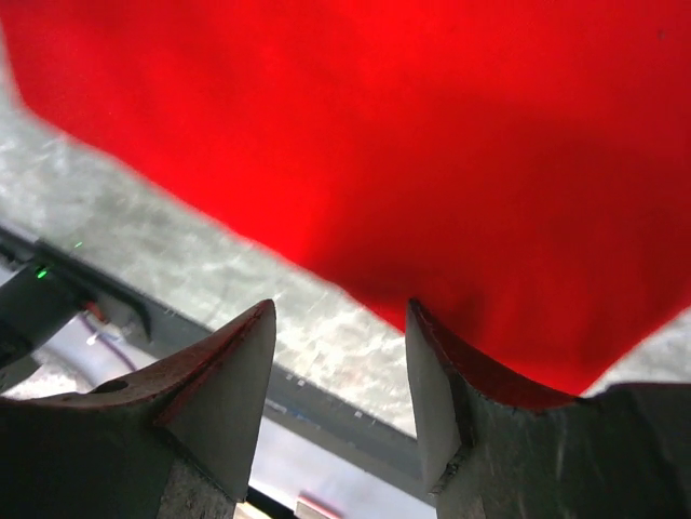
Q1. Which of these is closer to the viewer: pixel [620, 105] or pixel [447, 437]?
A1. Closer: pixel [447, 437]

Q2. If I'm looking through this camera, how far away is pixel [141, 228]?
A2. Somewhere near 28.6 centimetres.

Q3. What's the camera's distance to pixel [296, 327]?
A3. I'd say 28.7 centimetres.

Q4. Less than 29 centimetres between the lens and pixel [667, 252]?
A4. Yes.

